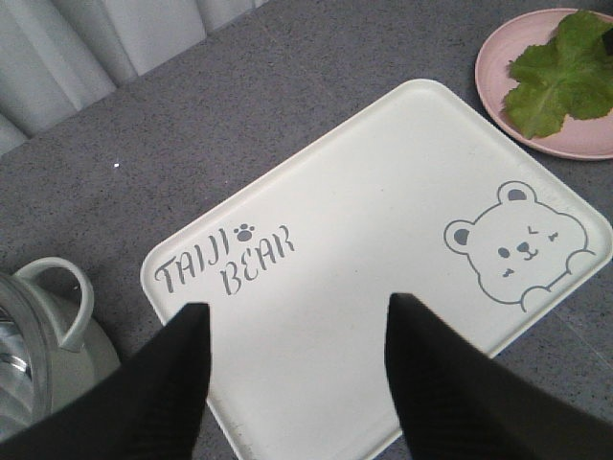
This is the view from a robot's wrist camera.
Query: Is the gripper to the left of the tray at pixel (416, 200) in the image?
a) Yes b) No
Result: a) Yes
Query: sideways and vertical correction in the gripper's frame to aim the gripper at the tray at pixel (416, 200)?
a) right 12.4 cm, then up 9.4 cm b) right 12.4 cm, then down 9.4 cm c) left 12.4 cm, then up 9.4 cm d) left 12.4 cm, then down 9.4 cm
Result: b) right 12.4 cm, then down 9.4 cm
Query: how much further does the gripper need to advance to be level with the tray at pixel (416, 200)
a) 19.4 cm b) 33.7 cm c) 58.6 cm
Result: b) 33.7 cm
